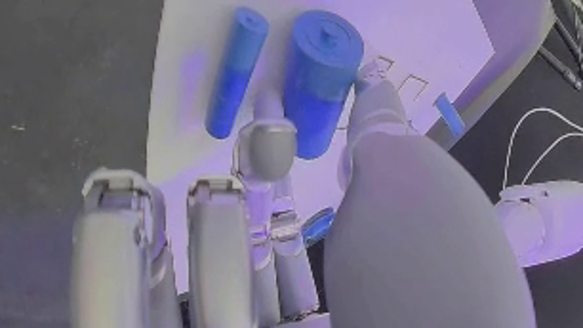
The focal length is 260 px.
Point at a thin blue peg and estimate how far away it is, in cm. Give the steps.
Pixel: (233, 71)
Endpoints: (213, 137), (254, 12)
Size in pixels = sqrt((254 - 213)**2 + (137 - 12)**2) = 132 px
Actual size ~ 5.1 cm
Distance = focal length * actual size / size in pixels = 260 * 5.1 / 132 = 10.0 cm
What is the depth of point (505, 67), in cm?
43.4
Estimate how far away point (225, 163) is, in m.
0.158
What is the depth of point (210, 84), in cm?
11.0
